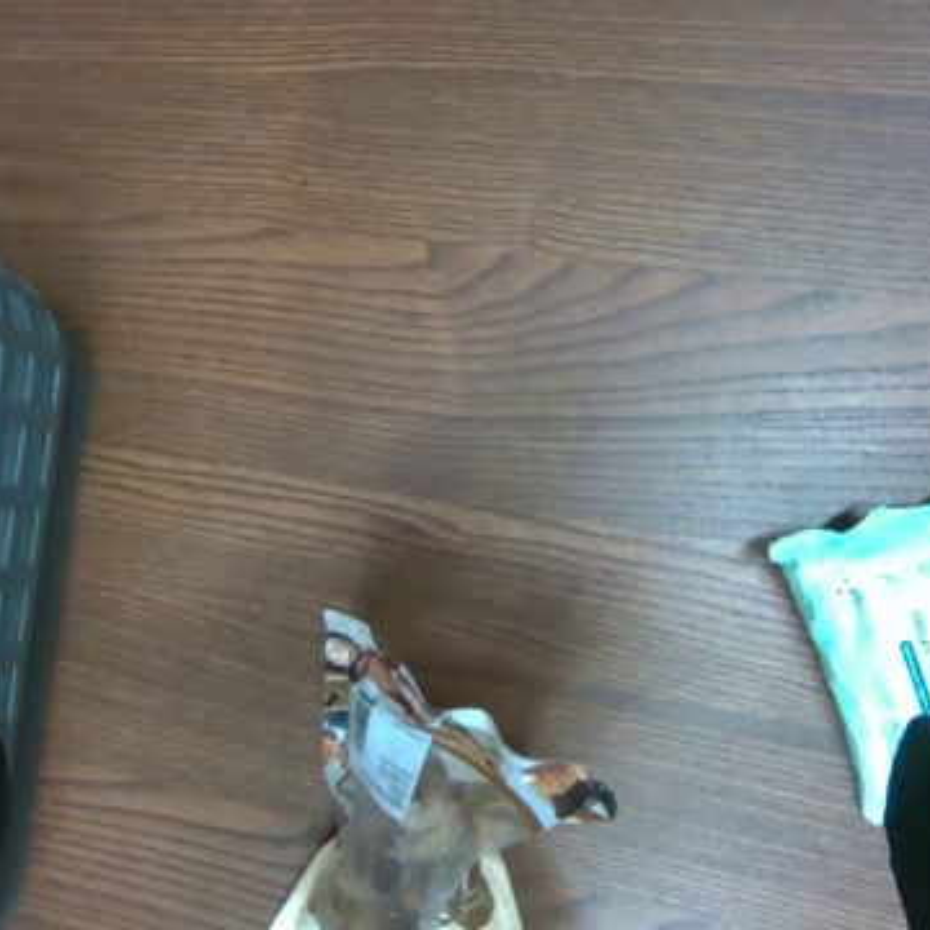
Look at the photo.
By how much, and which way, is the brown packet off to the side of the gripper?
Right by 1.9 centimetres
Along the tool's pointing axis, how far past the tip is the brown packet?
Approximately 14.5 centimetres
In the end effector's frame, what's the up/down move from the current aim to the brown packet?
Down by 16.4 centimetres
